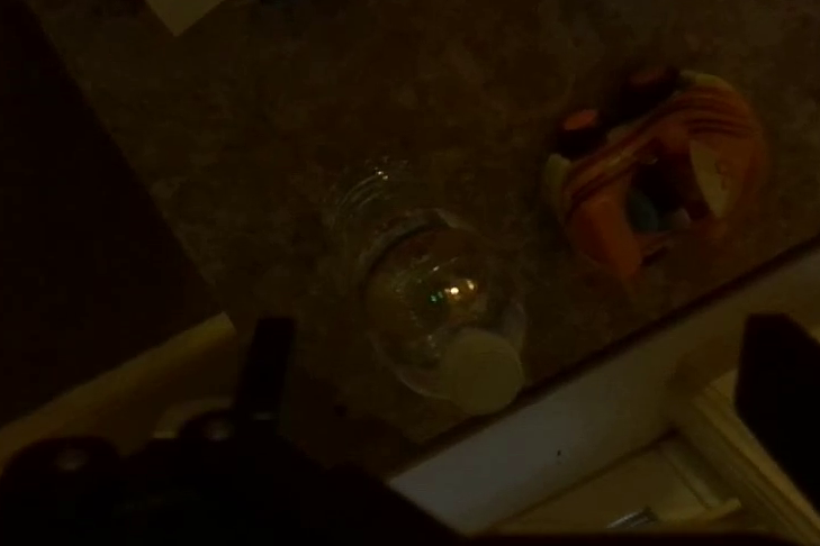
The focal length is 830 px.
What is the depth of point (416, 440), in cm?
51.9
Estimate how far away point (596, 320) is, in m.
0.513
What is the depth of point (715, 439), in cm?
55.3
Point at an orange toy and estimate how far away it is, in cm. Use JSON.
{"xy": [650, 182], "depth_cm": 42.3}
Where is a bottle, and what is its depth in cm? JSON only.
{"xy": [425, 272], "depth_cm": 31.3}
